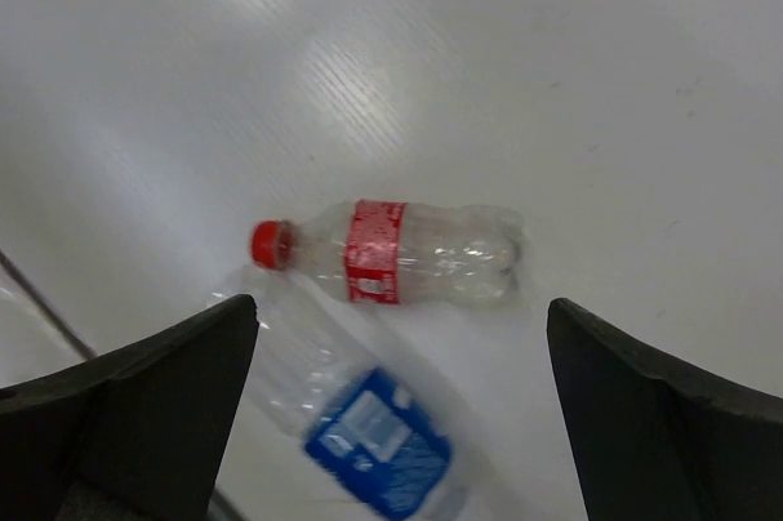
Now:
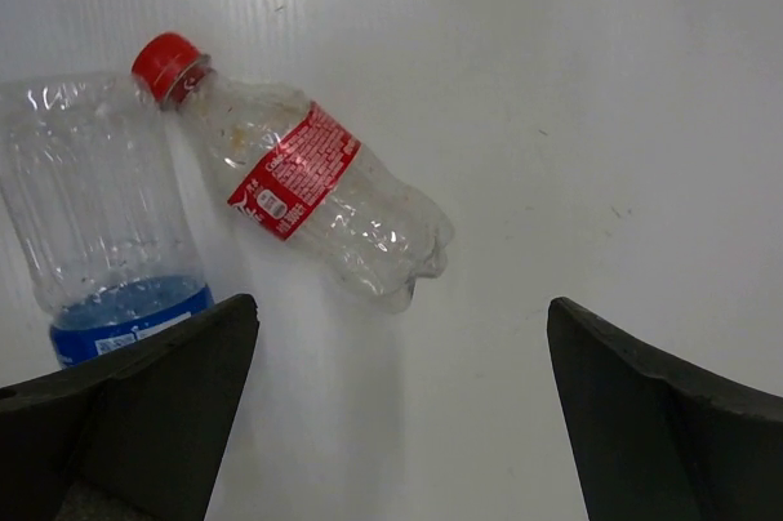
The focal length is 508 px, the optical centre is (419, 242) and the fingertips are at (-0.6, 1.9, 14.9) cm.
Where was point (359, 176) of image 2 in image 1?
[414, 227]
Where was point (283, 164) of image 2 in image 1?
[358, 255]
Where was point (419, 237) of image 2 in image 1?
[490, 238]
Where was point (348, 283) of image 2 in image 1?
[473, 305]
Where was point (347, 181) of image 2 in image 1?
[408, 237]
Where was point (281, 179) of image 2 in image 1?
[363, 266]
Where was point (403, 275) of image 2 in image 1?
[497, 273]
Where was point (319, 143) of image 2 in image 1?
[372, 226]
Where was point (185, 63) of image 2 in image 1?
[274, 235]
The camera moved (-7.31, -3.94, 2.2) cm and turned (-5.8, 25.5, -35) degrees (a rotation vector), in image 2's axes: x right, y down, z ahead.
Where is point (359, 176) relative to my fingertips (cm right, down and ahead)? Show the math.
In image 1: (414, 227)
Lens distortion: small
Corrected for the turn = (414, 227) rotated by (5.8, -25.5, 35) degrees = (213, 100)
Parallax in x = 213 - 359 = -146 px
Pixels from centre = 213 - 419 = -206 px
Depth = (focal length × move right - pixels from centre × move ahead) / parallax = (508 × (-7.31) - (-206) × 2.2) / (-146) = (-3713.48 - (-453.2)) / (-146) = -3260.28 / (-146) = 22.3 cm
Right of the camera = (x - centre x) × depth / focal length = (359 - 419) × 22.3 / 508 = -2.6 cm
Down from the camera = (y - centre y) × depth / focal length = (176 - 242) × 22.3 / 508 = -2.9 cm
Offset = (right, down, depth) - fingertips = (-2.6, -2.9, 22.3) - (-0.6, 1.9, 14.9) = (-2.0, -4.8, 7.4) cm
Would closing now pinch that exact spot? no
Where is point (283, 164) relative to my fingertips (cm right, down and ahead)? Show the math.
In image 1: (358, 255)
Lens distortion: small
Corrected for the turn = (358, 255) rotated by (5.8, -25.5, 35) degrees = (134, 84)
Parallax in x = 134 - 283 = -149 px
Pixels from centre = 134 - 419 = -285 px
Depth = (focal length × move right - pixels from centre × move ahead) / parallax = (508 × (-7.31) - (-285) × 2.2) / (-149) = (-3713.48 - (-627)) / (-149) = -3086.48 / (-149) = 20.7 cm
Right of the camera = (x - centre x) × depth / focal length = (283 - 419) × 20.7 / 508 = -5.5 cm
Down from the camera = (y - centre y) × depth / focal length = (164 - 242) × 20.7 / 508 = -3.2 cm
Offset = (right, down, depth) - fingertips = (-5.5, -3.2, 20.7) - (-0.6, 1.9, 14.9) = (-4.9, -5.1, 5.8) cm
Would closing now pinch that exact spot? no
